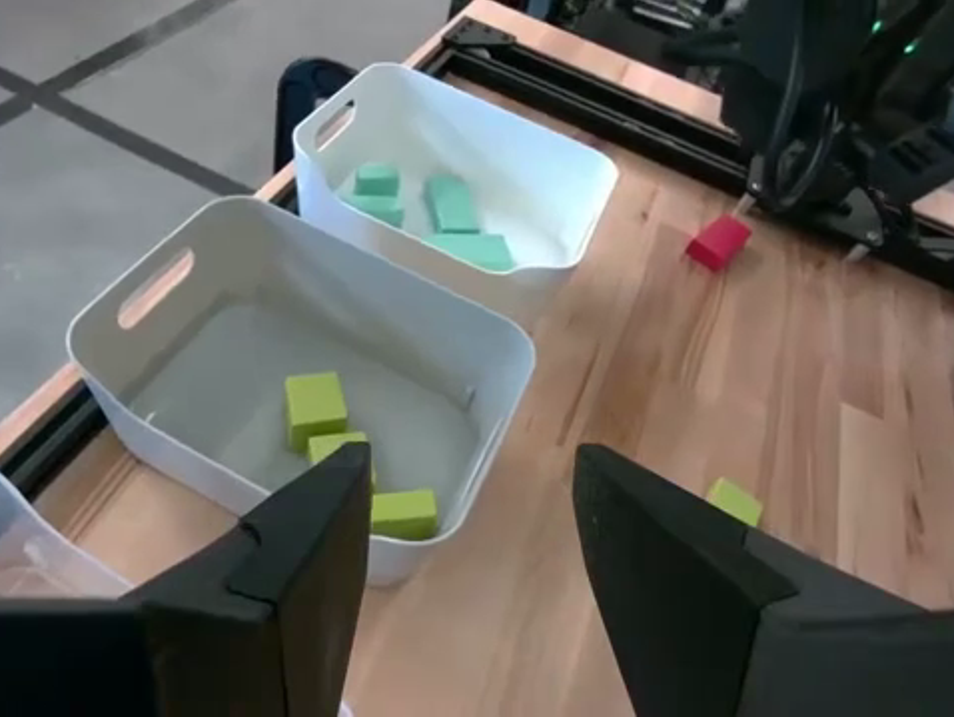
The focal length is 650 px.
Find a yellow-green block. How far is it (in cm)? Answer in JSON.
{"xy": [312, 390], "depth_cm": 35.2}
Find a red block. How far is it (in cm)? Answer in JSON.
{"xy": [715, 244], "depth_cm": 53.4}
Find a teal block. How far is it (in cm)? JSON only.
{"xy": [450, 198], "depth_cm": 49.6}
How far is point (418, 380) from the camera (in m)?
0.402
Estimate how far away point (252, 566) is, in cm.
6.4
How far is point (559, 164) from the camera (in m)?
0.473
